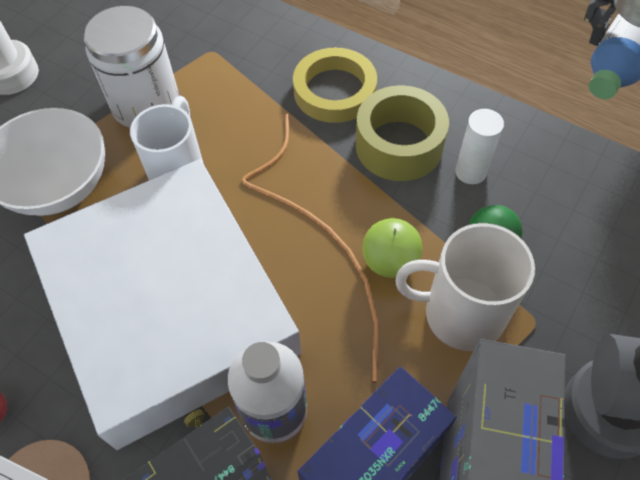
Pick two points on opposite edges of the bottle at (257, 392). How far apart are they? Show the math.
Real size ≈ 5.9 cm
Edges: (232, 396), (304, 387)
Apparent size = √((304 − 232)² + (396 − 387)²) = 73 px
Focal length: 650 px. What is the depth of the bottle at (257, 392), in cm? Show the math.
Distance from the camera = focal length × real size / apparent size = 650 × 5.9 / 73 = 52.5 cm
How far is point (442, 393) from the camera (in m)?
0.638
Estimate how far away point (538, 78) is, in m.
2.026
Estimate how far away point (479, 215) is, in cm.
68.8
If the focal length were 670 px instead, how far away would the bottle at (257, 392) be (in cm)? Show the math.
Distance from the camera = focal length × real size / apparent size = 670 × 5.9 / 73 = 54.2 cm
